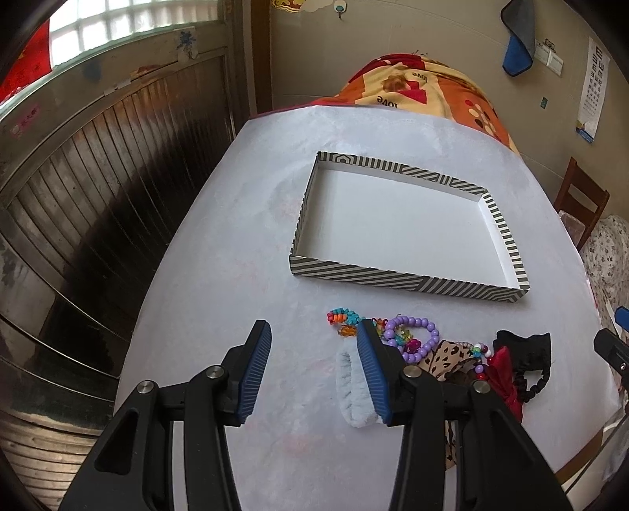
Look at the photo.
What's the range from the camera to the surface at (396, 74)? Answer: The surface at (396, 74) sits about 49.9 cm away.
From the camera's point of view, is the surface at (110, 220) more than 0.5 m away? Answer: no
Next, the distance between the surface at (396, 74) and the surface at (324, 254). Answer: About 60.3 cm, straight-line.
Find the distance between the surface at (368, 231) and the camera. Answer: 31.8 cm or so.
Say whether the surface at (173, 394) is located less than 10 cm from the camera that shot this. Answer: yes
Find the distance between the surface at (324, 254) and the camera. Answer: Roughly 29.2 cm.
